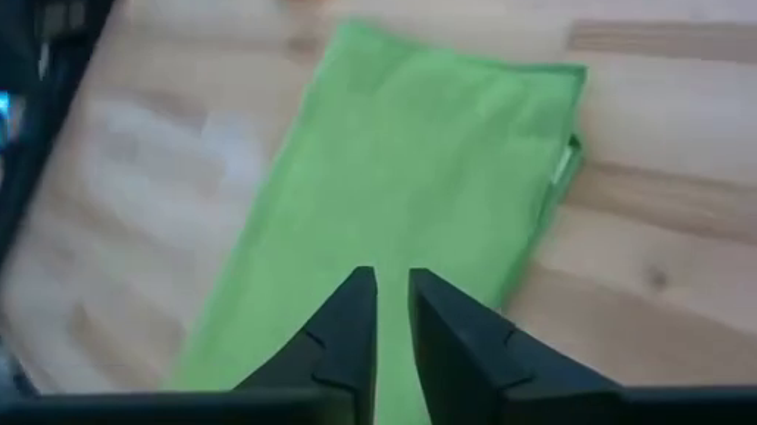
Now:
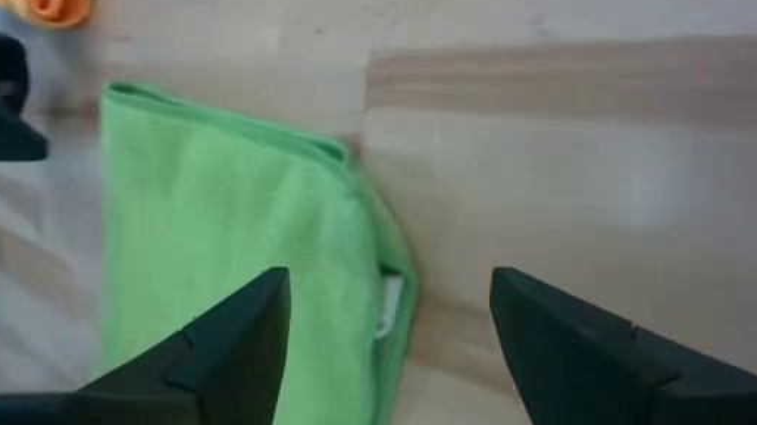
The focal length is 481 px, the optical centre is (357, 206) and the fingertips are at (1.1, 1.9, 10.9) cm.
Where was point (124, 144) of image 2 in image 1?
[349, 58]
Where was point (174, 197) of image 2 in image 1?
[377, 99]
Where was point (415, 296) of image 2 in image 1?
[578, 162]
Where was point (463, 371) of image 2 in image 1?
[610, 209]
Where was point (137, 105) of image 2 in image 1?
[374, 34]
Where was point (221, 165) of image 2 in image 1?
[433, 77]
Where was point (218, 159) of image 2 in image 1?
[431, 73]
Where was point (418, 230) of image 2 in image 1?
[593, 123]
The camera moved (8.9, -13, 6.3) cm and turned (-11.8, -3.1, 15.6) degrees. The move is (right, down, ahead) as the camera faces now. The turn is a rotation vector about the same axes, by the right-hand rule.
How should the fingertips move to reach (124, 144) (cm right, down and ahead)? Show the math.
In image 1: (349, 58)
Lens distortion: small
Corrected for the turn = (349, 58) rotated by (11.8, 3.1, -15.6) degrees = (318, -53)
Disparity in y = -53 - 144 = -197 px
Pixels from centre = -53 - 206 = -259 px
Depth = (focal length · move down - pixels from centre · move ahead) / disparity = (481 · (-13) - (-259) · 6.3) / (-197) = (-6253 - (-1631.7)) / (-197) = -4621.3 / (-197) = 23.5 cm
Right of the camera = (x - centre x) · depth / focal length = (124 - 357) · 23.5 / 481 = -11.4 cm
Down from the camera = (y - centre y) · depth / focal length = (144 - 206) · 23.5 / 481 = -3.0 cm
Offset = (right, down, depth) - fingertips = (-11.4, -3.0, 23.5) - (1.1, 1.9, 10.9) = (-12.5, -4.9, 12.6) cm
Between the fingers? no
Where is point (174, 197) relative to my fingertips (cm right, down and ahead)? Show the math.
In image 1: (377, 99)
Lens distortion: small
Corrected for the turn = (377, 99) rotated by (11.8, 3.1, -15.6) degrees = (359, -16)
Disparity in y = -16 - 197 = -213 px
Pixels from centre = -16 - 206 = -222 px
Depth = (focal length · move down - pixels from centre · move ahead) / disparity = (481 · (-13) - (-222) · 6.3) / (-213) = (-6253 - (-1398.6)) / (-213) = -4854.4 / (-213) = 22.8 cm
Right of the camera = (x - centre x) · depth / focal length = (174 - 357) · 22.8 / 481 = -8.7 cm
Down from the camera = (y - centre y) · depth / focal length = (197 - 206) · 22.8 / 481 = -0.4 cm
Offset = (right, down, depth) - fingertips = (-8.7, -0.4, 22.8) - (1.1, 1.9, 10.9) = (-9.8, -2.3, 11.9) cm
Between the fingers? no
